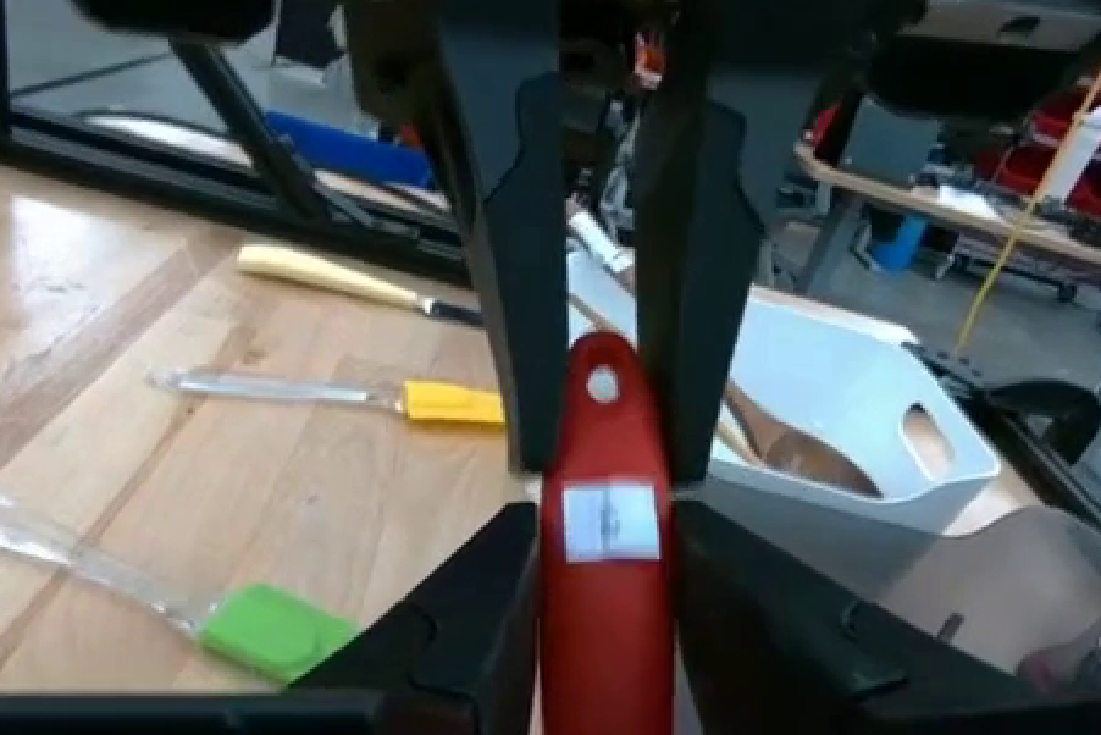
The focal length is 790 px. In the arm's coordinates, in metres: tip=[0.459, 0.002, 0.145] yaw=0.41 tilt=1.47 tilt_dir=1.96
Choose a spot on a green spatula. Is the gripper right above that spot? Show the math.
Green spatula: at (257, 626)
Going straight down, the gripper lands: below the picture
Gap right in the picture ~ -0.065 m
Gap up in the picture ~ 0.107 m
Picture right, in the arm's axes = (cos(yaw), sin(yaw)) = (cos(0.41), sin(0.41)) = (0.917, 0.399)
Picture up, in the arm's axes = (-sin(yaw), cos(yaw)) = (-0.399, 0.917)
Move = gap right * picture right + gap up * picture up = -0.065 * (0.917, 0.399) + 0.107 * (-0.399, 0.917) = (-0.102, 0.072) m
New position = tip + move = (0.459, 0.002) + (-0.102, 0.072) = (0.357, 0.074) m
Length of the move = sqrt((-0.102)**2 + 0.072**2) = 0.125 m
Lined up (within 0.02 m)? 0.125 >= 0.02, so no
